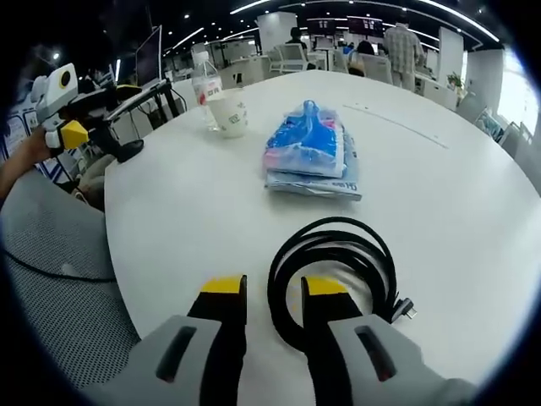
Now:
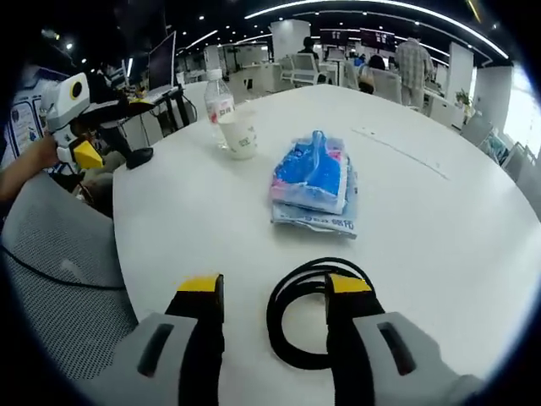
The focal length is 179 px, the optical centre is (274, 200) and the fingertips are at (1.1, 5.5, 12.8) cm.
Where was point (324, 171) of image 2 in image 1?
[319, 136]
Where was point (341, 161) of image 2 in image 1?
[335, 129]
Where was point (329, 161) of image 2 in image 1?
[323, 129]
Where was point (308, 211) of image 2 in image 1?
[306, 177]
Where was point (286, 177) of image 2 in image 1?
[279, 145]
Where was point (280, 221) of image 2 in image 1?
[274, 185]
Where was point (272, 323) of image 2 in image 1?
[274, 301]
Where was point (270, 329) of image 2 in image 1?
[271, 308]
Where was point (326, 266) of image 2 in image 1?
[330, 232]
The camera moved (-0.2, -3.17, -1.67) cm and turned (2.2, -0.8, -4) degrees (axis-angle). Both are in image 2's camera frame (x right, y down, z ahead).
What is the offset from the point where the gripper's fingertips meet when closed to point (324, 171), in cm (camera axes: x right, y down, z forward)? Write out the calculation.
In image 1: (319, 136)
Lens distortion: too large to triangulate
Estimated depth ≈ 24.2 cm
Right of the camera ≈ 7.1 cm
Down from the camera ≈ -4.0 cm
From the fingertips = (right, down, depth) − fingertips = (7.1, -4.0, 24.2) − (1.1, 5.5, 12.8) = (6.0, -9.5, 11.4) cm
Would closing now pinch that exact spot? no
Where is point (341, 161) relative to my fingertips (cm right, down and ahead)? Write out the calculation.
In image 1: (335, 129)
Lens distortion: too large to triangulate
Estimated depth ≈ 27.7 cm
Right of the camera ≈ 11.1 cm
Down from the camera ≈ -6.5 cm
From the fingertips = (right, down, depth) − fingertips = (11.1, -6.5, 27.7) − (1.1, 5.5, 12.8) = (10.0, -12.0, 14.9) cm
Would closing now pinch that exact spot? no
